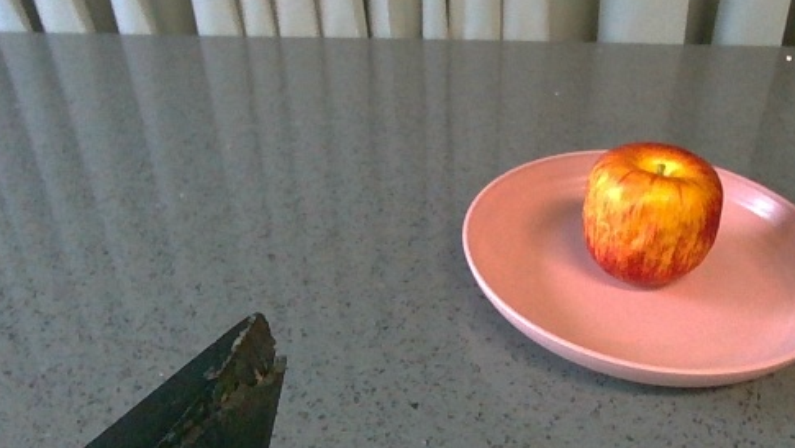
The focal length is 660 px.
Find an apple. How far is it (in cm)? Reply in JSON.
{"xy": [651, 212], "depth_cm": 30.6}
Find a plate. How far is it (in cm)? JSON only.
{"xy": [749, 310], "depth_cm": 32.6}
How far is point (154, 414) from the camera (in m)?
0.075
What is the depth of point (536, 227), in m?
0.384
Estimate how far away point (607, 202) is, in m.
0.319
